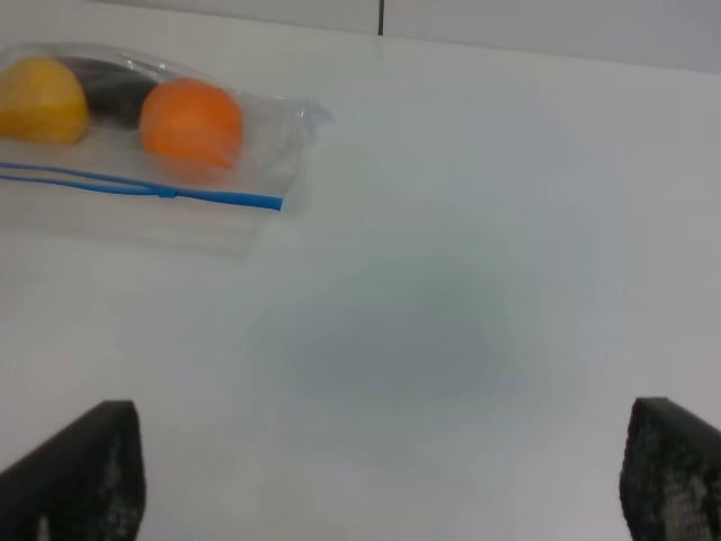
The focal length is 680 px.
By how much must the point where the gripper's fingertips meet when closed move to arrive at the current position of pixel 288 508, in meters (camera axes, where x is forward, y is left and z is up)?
(0.229, 0.040, -0.089)

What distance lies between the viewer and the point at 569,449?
1.207ft

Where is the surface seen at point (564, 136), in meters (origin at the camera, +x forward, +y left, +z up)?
(0.544, -0.165, 0.110)

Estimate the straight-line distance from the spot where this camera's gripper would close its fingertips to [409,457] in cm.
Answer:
25.6

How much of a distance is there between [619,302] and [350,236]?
18.1 cm

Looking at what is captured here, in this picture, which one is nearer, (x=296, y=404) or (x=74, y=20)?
(x=296, y=404)

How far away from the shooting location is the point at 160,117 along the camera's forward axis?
48.1cm

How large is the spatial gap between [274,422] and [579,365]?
0.594 ft

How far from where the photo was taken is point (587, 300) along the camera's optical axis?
43.4cm

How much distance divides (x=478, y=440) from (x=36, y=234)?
330mm

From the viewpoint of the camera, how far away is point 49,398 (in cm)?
39.4

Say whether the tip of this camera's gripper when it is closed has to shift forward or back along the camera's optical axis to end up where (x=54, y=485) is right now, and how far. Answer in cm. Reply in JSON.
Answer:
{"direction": "back", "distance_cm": 3.0}

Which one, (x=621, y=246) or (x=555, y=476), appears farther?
(x=621, y=246)

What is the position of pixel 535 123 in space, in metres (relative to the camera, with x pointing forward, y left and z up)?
(0.556, -0.145, 0.123)

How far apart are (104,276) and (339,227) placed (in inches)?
6.35

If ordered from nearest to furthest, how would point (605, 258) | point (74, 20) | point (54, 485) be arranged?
point (54, 485), point (605, 258), point (74, 20)

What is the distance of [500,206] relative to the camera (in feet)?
1.615

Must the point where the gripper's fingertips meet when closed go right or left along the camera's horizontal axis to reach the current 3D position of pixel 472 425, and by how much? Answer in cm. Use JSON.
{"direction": "right", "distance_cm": 5.9}

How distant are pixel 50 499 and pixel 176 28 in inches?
25.25

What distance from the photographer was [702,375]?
39.7cm

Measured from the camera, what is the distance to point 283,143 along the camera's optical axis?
0.541 m

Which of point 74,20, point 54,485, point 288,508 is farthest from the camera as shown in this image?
point 74,20

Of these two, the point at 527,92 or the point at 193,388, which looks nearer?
the point at 193,388

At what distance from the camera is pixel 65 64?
0.520 m

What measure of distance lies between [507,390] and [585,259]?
0.120 metres

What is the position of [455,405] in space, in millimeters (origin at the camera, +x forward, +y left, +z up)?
(386, -55, -74)

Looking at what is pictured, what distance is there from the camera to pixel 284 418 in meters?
0.382
